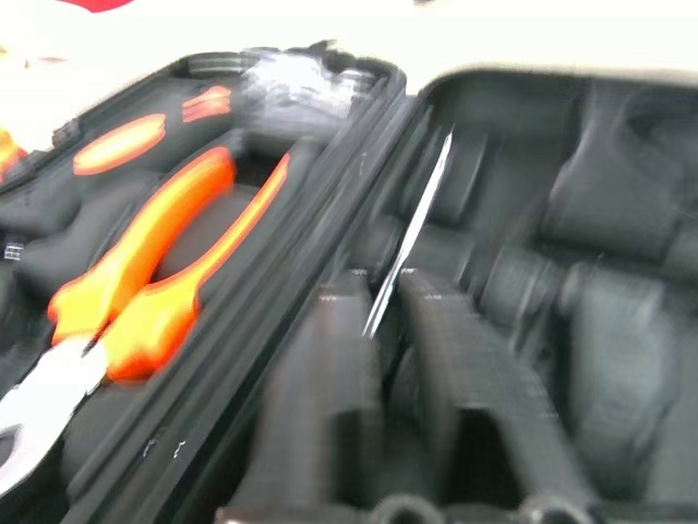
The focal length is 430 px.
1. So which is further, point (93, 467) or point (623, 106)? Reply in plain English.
Point (623, 106), I'd say.
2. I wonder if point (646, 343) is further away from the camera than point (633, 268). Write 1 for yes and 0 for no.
0
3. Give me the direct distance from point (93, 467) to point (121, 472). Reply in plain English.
It's about 0.006 m.
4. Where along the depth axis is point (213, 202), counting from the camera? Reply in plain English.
0.141 m from the camera.
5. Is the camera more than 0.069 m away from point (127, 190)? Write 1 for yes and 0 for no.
1
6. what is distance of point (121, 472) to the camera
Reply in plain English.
It's 0.082 m away.
